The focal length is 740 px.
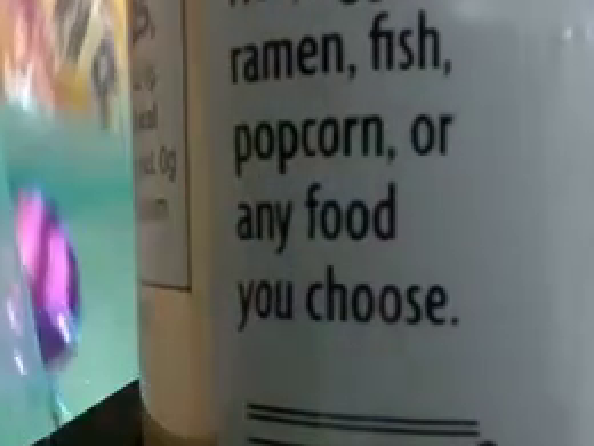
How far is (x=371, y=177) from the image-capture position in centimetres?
5.6

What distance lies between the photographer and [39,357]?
292mm

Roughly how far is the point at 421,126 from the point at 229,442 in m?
0.030

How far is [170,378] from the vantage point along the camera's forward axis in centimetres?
6.8

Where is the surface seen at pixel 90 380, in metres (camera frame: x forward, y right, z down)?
(0.309, -0.083, 0.064)

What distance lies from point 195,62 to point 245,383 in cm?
2.7

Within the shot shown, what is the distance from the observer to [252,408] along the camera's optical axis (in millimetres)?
61

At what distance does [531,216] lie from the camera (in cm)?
5.4

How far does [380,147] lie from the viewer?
0.183ft

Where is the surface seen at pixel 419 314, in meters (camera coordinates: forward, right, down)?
(0.055, 0.009, 0.007)

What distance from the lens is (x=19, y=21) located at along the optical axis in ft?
0.978

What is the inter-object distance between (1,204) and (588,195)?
0.269m

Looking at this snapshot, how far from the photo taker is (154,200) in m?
0.070

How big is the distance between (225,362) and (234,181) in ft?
0.049

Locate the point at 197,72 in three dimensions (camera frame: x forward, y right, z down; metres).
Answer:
(0.064, -0.008, -0.013)

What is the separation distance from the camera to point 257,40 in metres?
0.060
